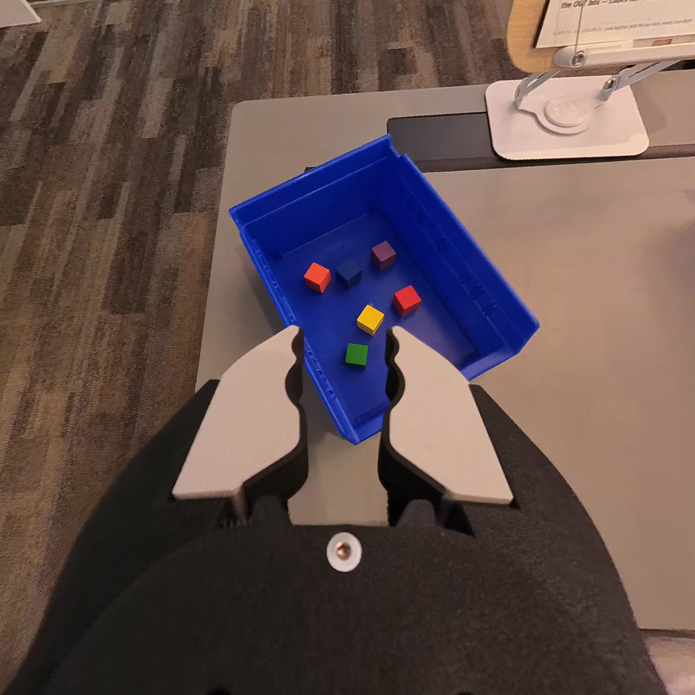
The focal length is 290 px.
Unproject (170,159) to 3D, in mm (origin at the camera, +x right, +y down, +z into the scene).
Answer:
(-894, -947, 1470)

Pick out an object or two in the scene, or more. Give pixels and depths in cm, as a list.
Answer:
- grey table (564, 300): 38.4 cm
- blue bin (451, 233): 32.4 cm

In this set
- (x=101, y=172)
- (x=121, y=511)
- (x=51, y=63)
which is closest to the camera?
(x=121, y=511)

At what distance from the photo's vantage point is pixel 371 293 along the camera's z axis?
402mm

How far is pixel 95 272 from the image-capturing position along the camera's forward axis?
1.307 metres

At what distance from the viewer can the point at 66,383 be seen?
1.165 metres

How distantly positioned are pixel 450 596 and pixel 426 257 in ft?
1.268

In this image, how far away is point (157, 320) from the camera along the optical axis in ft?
3.999

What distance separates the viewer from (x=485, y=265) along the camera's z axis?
29.9cm

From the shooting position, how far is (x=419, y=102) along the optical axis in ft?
1.629

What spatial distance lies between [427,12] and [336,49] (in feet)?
1.893

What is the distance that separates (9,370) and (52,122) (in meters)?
1.418

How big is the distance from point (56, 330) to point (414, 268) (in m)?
1.565

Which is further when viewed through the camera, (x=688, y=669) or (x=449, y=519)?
(x=688, y=669)

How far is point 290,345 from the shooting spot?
0.366 feet

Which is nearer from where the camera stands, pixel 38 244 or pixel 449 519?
pixel 449 519

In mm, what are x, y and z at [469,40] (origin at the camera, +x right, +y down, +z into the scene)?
(659, -1654, 1572)

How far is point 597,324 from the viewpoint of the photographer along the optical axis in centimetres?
37.3
